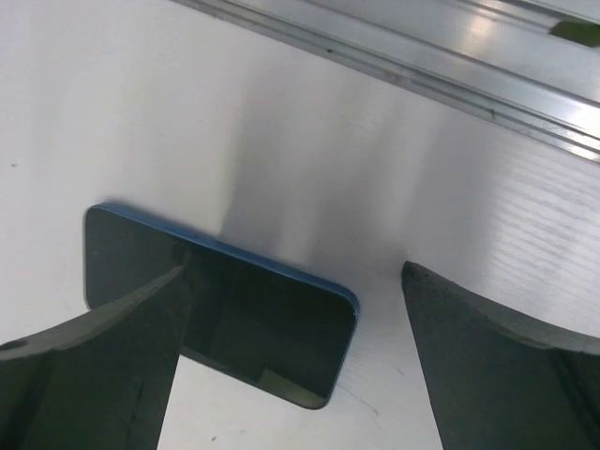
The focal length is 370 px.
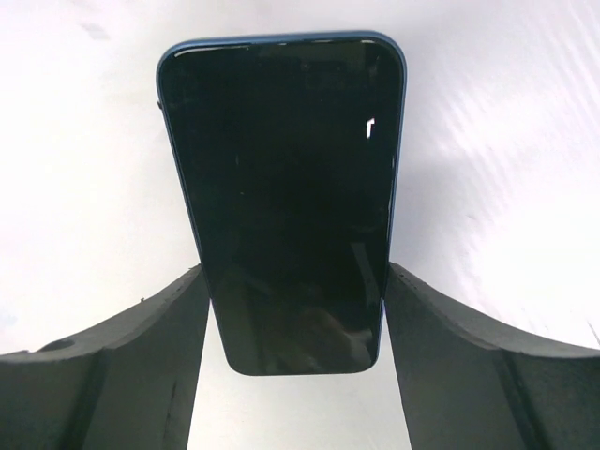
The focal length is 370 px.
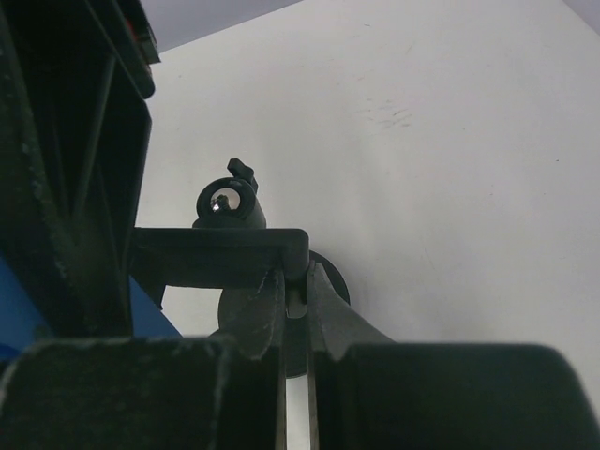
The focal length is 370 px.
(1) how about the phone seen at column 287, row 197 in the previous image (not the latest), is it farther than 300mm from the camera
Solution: nope
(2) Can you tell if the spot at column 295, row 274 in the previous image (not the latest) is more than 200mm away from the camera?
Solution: nope
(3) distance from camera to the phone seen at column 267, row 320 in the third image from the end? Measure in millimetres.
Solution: 174mm
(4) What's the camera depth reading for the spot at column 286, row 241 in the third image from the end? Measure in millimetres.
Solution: 162mm
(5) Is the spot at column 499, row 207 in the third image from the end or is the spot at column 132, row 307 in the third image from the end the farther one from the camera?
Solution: the spot at column 499, row 207 in the third image from the end
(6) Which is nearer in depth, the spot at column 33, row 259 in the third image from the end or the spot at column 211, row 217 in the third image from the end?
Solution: the spot at column 211, row 217 in the third image from the end
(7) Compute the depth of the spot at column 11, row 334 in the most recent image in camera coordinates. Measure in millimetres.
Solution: 66mm
